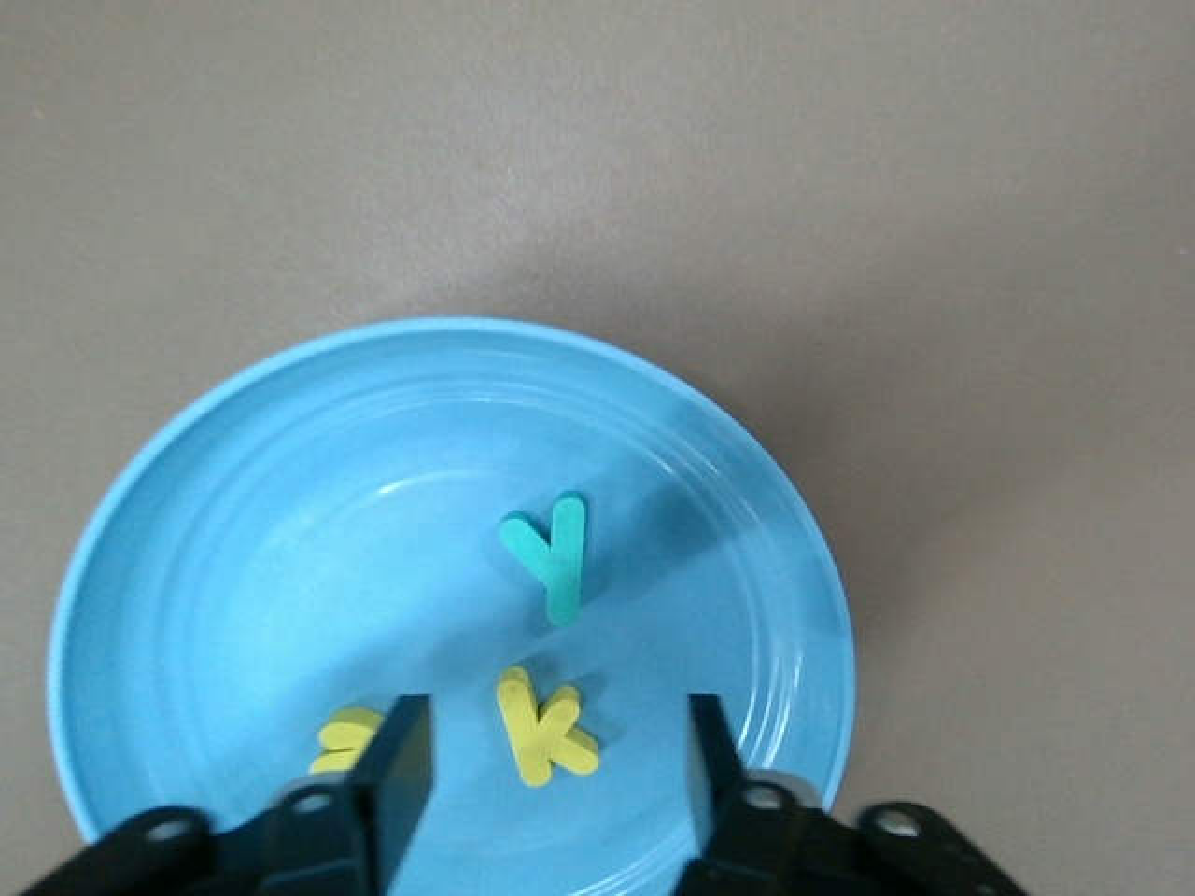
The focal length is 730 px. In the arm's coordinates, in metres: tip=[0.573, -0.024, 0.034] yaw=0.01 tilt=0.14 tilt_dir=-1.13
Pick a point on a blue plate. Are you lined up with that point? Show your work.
Blue plate: pixel (223, 559)
Spot straight below the gripper: (558, 659)
Offset right in the picture ≈ -0.085 m
Offset up in the picture ≈ 0.033 m
Picture right, in the arm's axes = (cos(yaw), sin(yaw)) = (cos(0.01), sin(0.01)) = (1.000, 0.010)
Picture up, in the arm's axes = (-sin(yaw), cos(yaw)) = (-0.010, 1.000)
Move = offset right * picture right + offset up * picture up = -0.085 * (1.000, 0.010) + 0.033 * (-0.010, 1.000) = (-0.085, 0.032) m
Target = tip + move = (0.573, -0.024) + (-0.085, 0.032) = (0.488, 0.008) m
Length of the move = sqrt((-0.085)^2 + 0.032^2) = 0.091 m
Lined up (within 0.02 m)? 0.091 >= 0.02, so no
